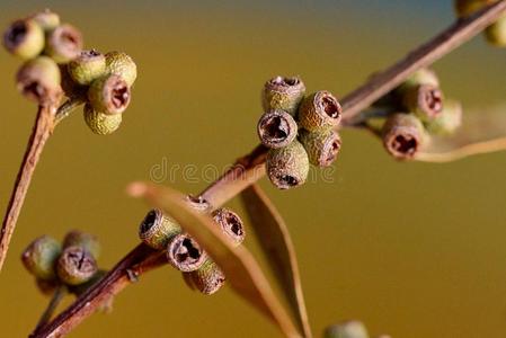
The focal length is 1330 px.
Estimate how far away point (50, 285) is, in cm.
18.9
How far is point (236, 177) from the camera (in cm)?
17.9
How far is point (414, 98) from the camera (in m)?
0.190
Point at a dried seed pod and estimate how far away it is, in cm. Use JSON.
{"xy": [287, 166], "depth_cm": 16.9}
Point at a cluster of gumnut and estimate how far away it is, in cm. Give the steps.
Pixel: (298, 130)
Opposite edges: (296, 77), (298, 185)
Apparent size = sqrt((298 - 296)**2 + (185 - 77)**2) = 108 px
True size ~ 1.4 cm
Distance from the camera = focal length * true size / apparent size = 1330 * 1.4 / 108 = 17.2 cm
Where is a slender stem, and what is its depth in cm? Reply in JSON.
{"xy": [52, 305], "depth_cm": 18.2}
